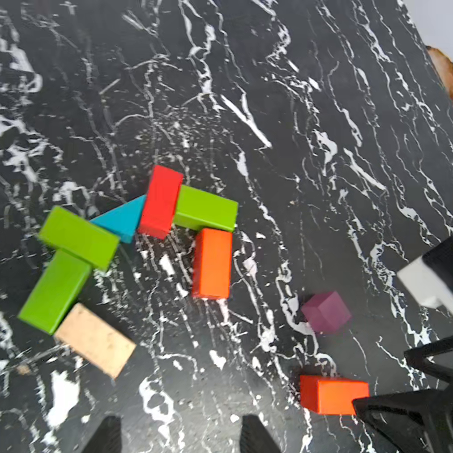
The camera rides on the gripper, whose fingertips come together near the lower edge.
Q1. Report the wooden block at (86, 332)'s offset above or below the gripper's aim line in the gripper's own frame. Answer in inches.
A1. Down 3 inches

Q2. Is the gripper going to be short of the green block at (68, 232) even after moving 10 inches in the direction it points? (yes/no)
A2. No

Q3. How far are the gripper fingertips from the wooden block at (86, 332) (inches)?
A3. Approximately 7 inches

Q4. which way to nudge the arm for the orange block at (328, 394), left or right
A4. Right

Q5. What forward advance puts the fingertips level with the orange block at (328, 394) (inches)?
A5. Approximately 5 inches

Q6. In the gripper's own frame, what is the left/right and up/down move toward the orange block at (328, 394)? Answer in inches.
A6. Right 5 inches / down 6 inches

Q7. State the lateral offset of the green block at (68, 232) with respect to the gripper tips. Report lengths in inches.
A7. Left 4 inches

